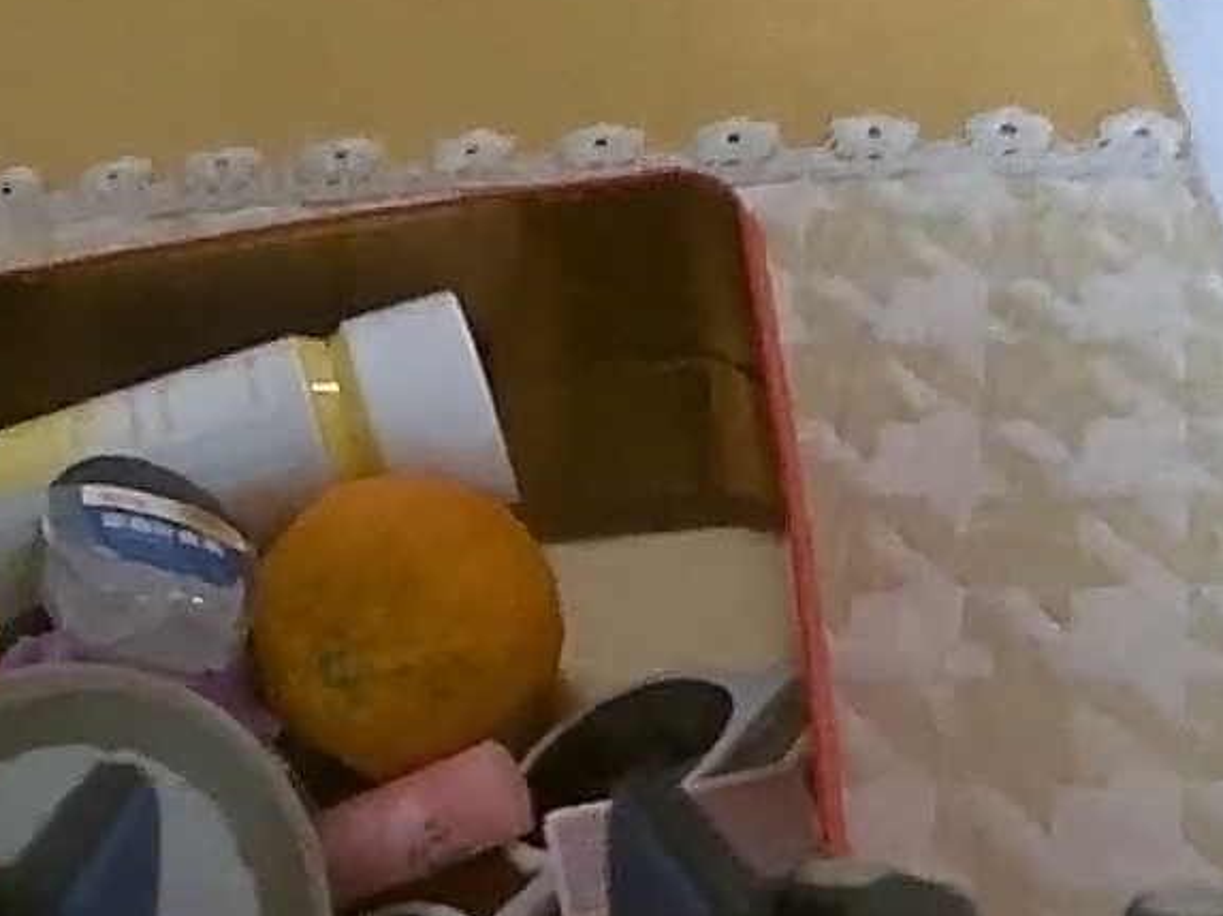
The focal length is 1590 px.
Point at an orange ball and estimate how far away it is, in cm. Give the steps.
Position in the image: (406, 630)
Edges: (255, 673), (546, 563)
Size in the image = sqrt((546 - 255)**2 + (673 - 563)**2) = 311 px
Actual size ~ 5.1 cm
Depth = focal length * actual size / size in the image = 1590 * 5.1 / 311 = 26.1 cm
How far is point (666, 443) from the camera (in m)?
0.327
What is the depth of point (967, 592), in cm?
29.0
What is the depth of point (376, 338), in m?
0.299
